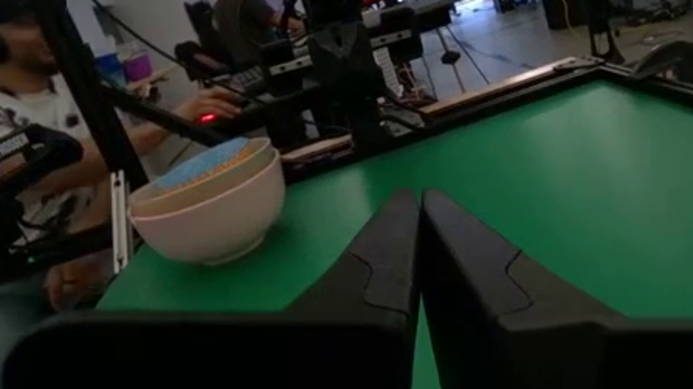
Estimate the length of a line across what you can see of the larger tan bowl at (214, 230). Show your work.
Physical span: about 14.6 cm
Edges: (157, 250), (284, 189)
Span in the image = sqrt((284 - 157)^2 + (250 - 189)^2) = 141 px
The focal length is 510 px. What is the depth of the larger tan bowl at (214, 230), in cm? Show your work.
Depth = focal length * physical span / span in the image = 510 * 14.6 / 141 = 52.8 cm
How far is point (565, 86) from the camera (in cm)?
74.6
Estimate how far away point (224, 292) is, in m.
0.503
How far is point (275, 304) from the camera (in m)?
0.452
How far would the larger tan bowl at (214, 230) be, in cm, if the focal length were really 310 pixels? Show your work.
Depth = focal length * physical span / span in the image = 310 * 14.6 / 141 = 32.1 cm
